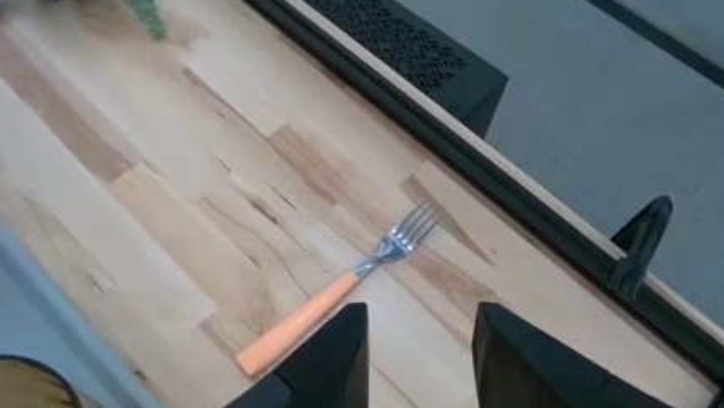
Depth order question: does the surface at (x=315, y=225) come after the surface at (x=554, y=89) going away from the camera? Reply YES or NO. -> NO
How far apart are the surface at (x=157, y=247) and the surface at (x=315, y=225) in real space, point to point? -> About 0.129 m
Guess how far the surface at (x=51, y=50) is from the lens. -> About 0.541 m
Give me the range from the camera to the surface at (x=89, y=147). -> About 0.490 m
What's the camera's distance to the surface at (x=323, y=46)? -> About 0.544 m
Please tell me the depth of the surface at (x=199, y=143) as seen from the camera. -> About 0.498 m
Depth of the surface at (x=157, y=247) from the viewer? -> About 0.447 m
